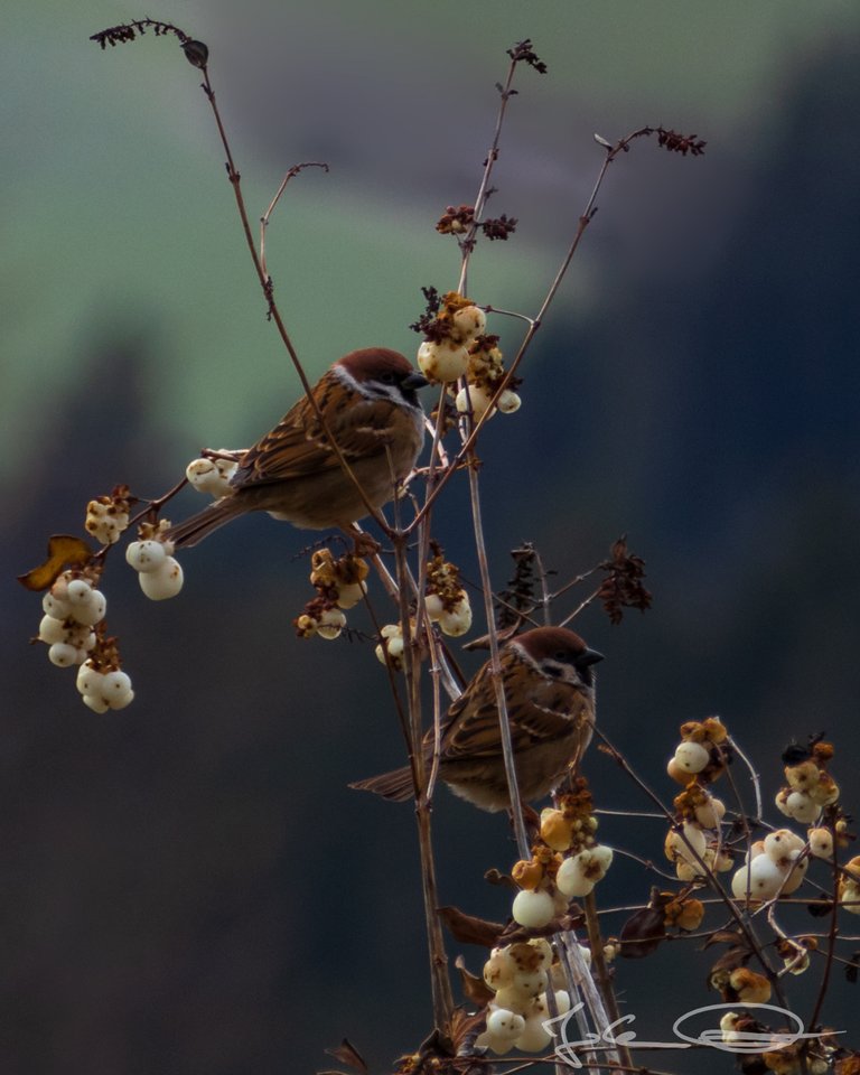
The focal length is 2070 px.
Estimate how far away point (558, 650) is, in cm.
95.3
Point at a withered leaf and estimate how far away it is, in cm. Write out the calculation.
Pixel: (57, 561)
Endpoints: (25, 587), (83, 540)
Span in the image = √((83 − 25)² + (587 − 540)²) = 75 px
Physical span ≈ 2.7 cm
Depth = focal length × physical span ÷ span in the image = 2070 × 2.7 ÷ 75 = 74.5 cm
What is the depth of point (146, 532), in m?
0.758
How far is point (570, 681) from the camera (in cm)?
96.4
